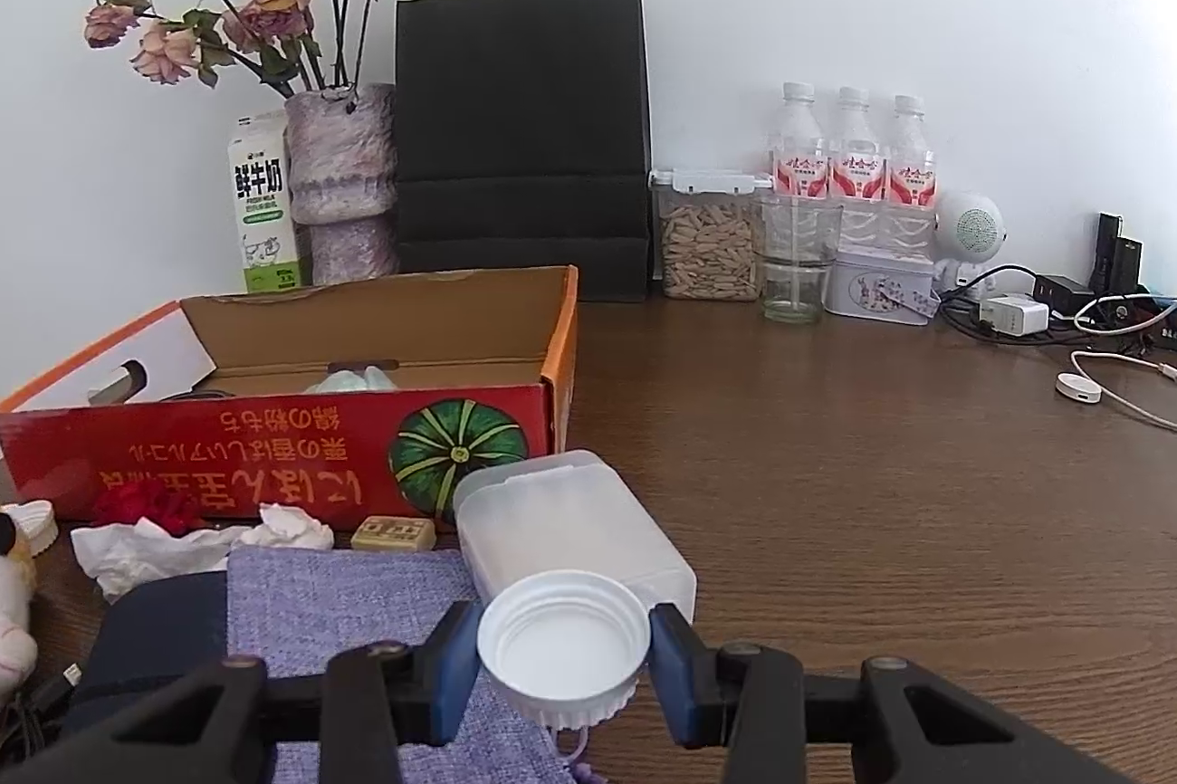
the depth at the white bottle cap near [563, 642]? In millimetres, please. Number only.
122
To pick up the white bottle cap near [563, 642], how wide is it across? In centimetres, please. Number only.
3.0
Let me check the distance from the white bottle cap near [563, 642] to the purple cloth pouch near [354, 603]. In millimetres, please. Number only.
135
